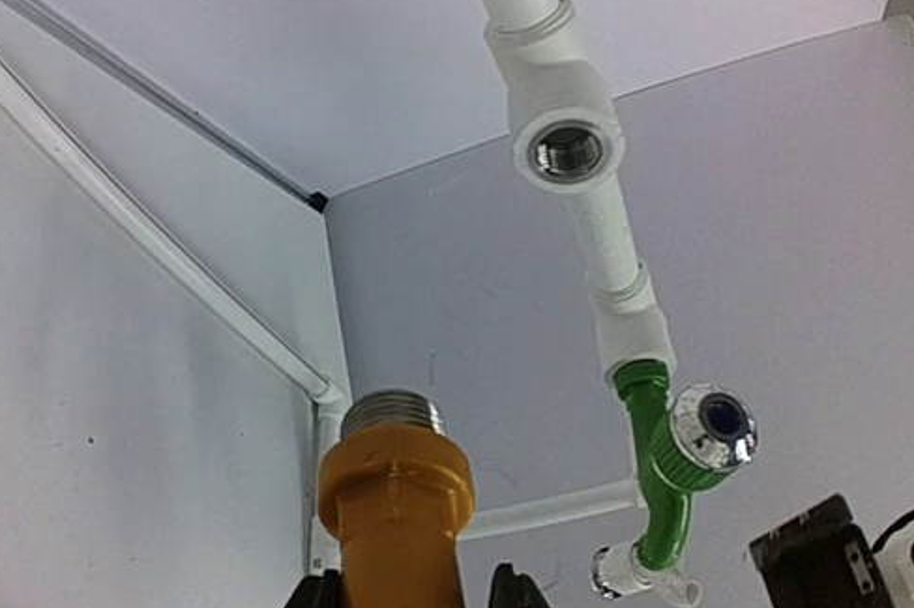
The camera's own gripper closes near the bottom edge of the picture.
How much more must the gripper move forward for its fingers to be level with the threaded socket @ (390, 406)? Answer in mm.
32 mm or so.
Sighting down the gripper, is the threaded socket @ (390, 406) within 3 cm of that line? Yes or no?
yes
